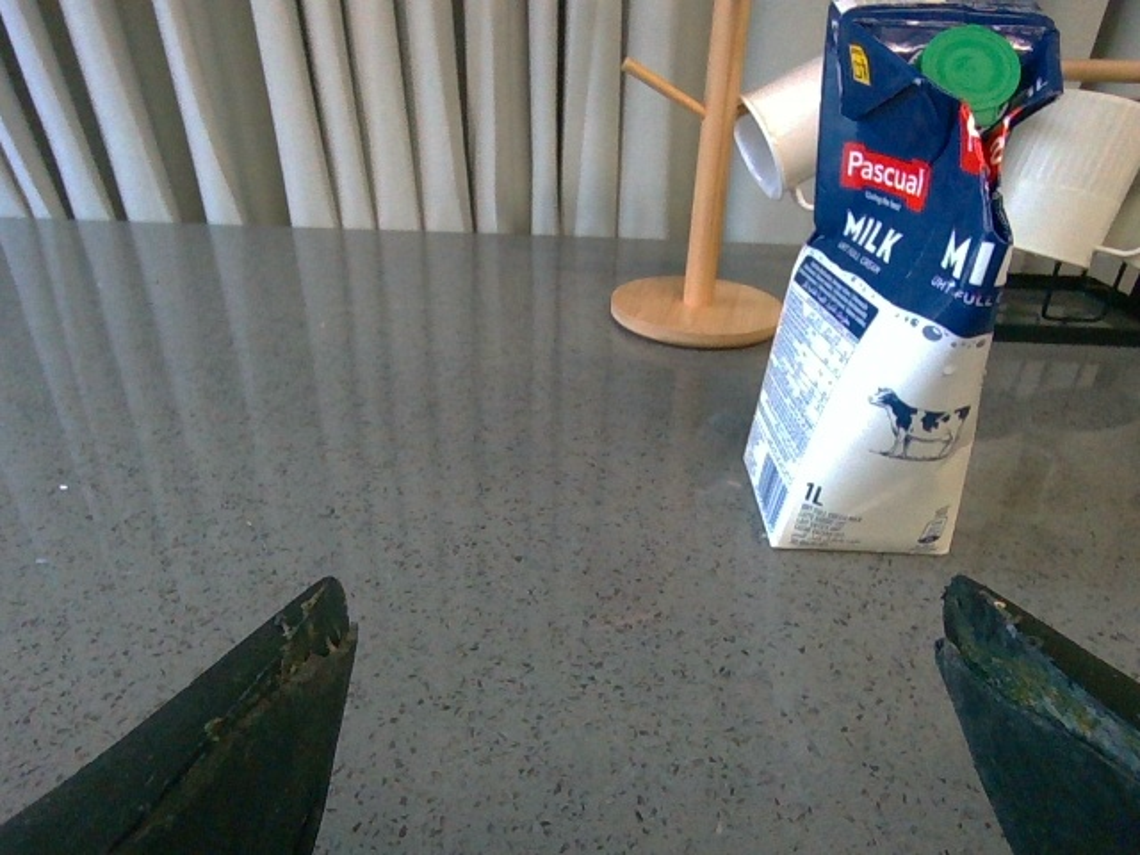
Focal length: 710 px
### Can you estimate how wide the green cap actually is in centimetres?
3 centimetres.

